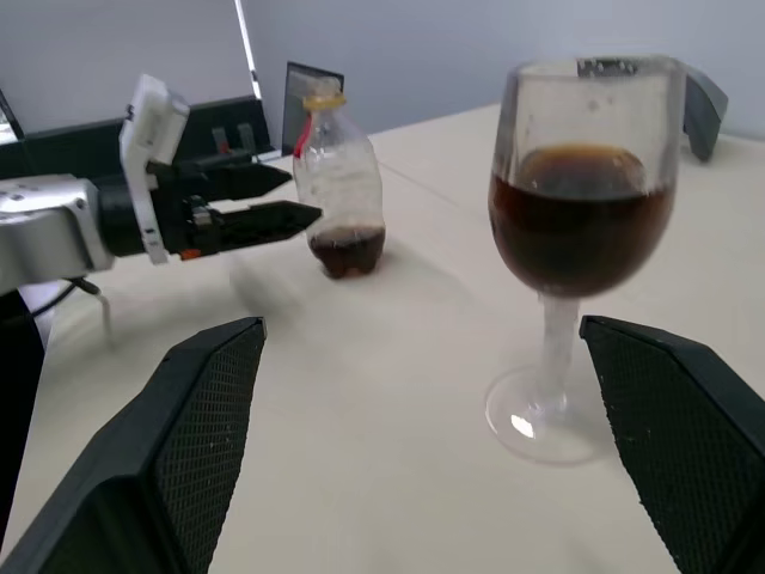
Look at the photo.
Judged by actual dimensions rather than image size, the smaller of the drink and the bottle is the drink.
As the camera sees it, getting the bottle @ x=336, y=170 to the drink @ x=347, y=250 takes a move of 1 centimeter right, 6 centimeters down and 3 centimeters forward.
